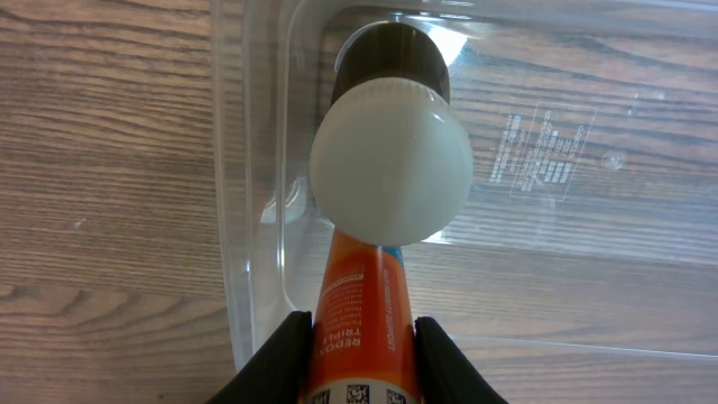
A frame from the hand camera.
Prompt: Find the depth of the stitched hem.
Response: I don't see a stitched hem.

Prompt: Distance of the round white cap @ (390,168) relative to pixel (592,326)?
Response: about 238mm

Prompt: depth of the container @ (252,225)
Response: about 200mm

